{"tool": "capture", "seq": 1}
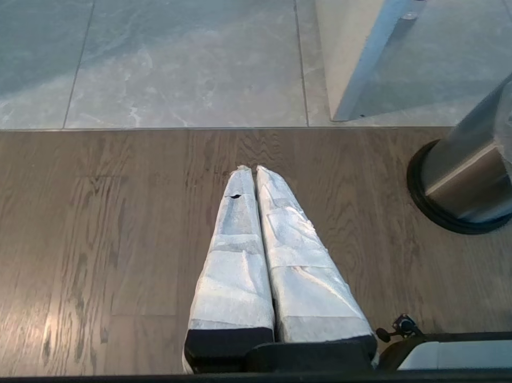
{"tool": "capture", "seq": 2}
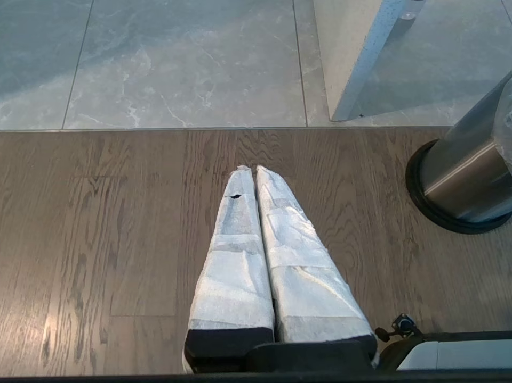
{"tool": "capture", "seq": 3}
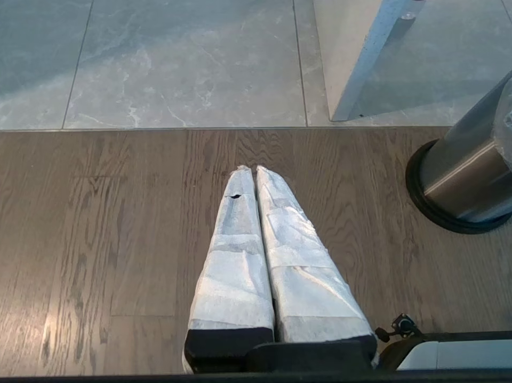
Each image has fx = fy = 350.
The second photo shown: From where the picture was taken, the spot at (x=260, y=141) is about 84.5 centimetres away.
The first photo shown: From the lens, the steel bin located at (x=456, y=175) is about 69.2 centimetres away.
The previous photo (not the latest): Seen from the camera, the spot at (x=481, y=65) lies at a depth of 98.3 centimetres.
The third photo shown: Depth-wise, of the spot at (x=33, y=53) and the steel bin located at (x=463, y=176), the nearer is the steel bin located at (x=463, y=176).
